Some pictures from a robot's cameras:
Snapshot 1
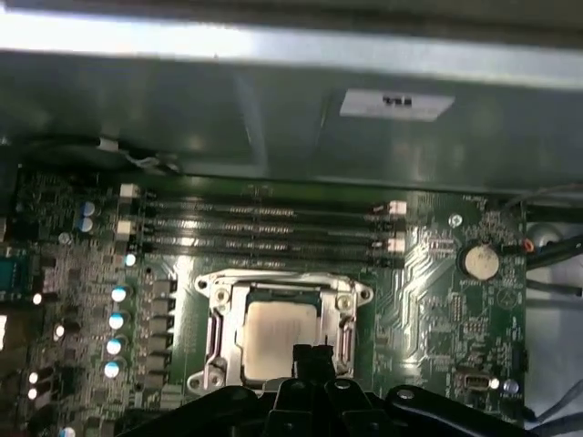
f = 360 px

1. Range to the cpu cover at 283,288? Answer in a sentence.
The cpu cover at 283,288 appears at a camera distance of 20.6 centimetres.
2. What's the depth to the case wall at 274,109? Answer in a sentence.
The distance from the camera to the case wall at 274,109 is 11.3 centimetres.
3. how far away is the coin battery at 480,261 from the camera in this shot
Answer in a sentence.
The z-distance from the camera to the coin battery at 480,261 is 20.6 centimetres.
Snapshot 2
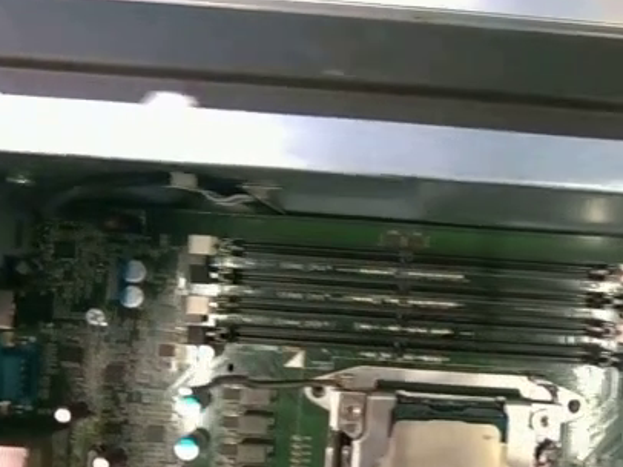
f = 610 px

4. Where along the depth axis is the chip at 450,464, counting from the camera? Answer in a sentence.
Seen from the camera, the chip at 450,464 lies at a depth of 20.6 centimetres.
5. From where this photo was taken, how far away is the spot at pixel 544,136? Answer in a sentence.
The camera's distance to the spot at pixel 544,136 comes out to 7.2 centimetres.
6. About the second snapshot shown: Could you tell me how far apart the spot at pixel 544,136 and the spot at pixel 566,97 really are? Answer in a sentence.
In the real scene, the spot at pixel 544,136 and the spot at pixel 566,97 are separated by 0.5 centimetres, point to point.
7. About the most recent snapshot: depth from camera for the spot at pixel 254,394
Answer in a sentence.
From where the picture was taken, the spot at pixel 254,394 is about 21.4 centimetres away.
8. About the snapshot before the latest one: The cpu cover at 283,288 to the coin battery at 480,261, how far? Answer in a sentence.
The distance of the cpu cover at 283,288 from the coin battery at 480,261 is about 11.4 centimetres.
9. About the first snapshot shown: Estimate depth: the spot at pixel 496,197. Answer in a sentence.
Looking through the camera, the spot at pixel 496,197 is about 21.4 centimetres away.
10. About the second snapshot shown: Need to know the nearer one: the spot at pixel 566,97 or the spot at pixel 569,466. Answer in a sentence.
When the spot at pixel 566,97 and the spot at pixel 569,466 are compared by distance to the camera, the closer is the spot at pixel 566,97.
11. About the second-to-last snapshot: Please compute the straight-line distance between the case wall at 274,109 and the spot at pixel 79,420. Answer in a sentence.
From the case wall at 274,109 to the spot at pixel 79,420 it is 20.4 centimetres.
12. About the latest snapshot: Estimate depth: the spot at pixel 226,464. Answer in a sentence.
As far as I can tell, the spot at pixel 226,464 is 22.0 centimetres from the camera.
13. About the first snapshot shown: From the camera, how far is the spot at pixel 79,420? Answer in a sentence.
Along the camera's viewing axis, the spot at pixel 79,420 is 20.0 centimetres out.
